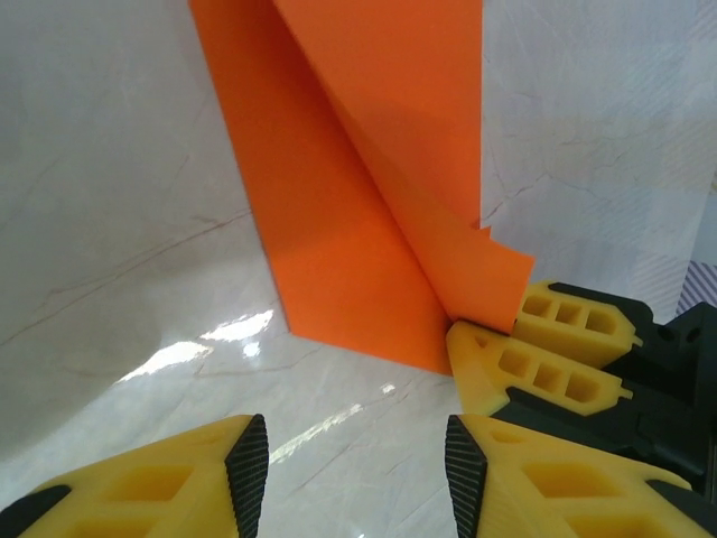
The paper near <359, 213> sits 136 mm from the camera.
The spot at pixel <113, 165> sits 88 mm from the camera.
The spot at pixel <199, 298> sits 109 mm from the camera.
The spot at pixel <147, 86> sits 88 mm from the camera.
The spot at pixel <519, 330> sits 175 mm from the camera.
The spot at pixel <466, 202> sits 174 mm from the camera.
